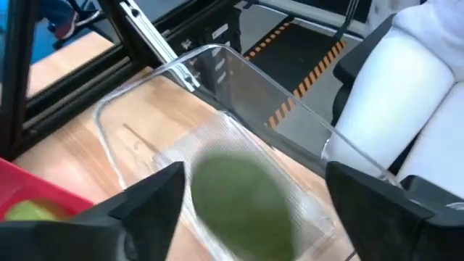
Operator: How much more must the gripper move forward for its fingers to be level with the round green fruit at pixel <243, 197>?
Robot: 12.8 cm in the pointing direction.
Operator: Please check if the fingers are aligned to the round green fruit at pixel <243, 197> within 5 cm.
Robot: no
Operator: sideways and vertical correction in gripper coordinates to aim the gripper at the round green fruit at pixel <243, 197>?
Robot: Move 0.1 cm left and 10.4 cm down.
